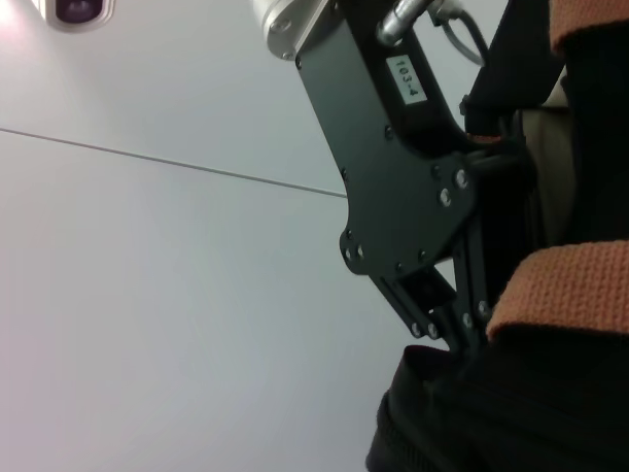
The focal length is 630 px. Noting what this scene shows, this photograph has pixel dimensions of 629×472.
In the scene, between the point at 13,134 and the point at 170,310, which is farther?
the point at 13,134

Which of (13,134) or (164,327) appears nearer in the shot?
(164,327)

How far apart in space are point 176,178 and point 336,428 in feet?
0.905

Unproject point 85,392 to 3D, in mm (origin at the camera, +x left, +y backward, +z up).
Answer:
(184, -508, -126)

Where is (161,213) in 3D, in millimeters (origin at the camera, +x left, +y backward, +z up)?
(142, -580, 20)

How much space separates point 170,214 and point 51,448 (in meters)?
0.216

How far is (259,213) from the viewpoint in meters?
0.570

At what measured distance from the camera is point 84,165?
2.021ft

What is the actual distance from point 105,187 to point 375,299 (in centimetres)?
28.1

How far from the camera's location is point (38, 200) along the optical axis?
23.68 inches

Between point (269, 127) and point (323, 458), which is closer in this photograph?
point (323, 458)

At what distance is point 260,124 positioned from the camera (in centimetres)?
61.6

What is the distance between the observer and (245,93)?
25.08 inches

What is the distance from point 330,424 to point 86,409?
194 mm

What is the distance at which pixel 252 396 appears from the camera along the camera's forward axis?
495mm

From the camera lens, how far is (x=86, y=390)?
1.670 ft

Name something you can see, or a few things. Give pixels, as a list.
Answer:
- straps (587, 289)

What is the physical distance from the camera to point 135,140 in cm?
62.3
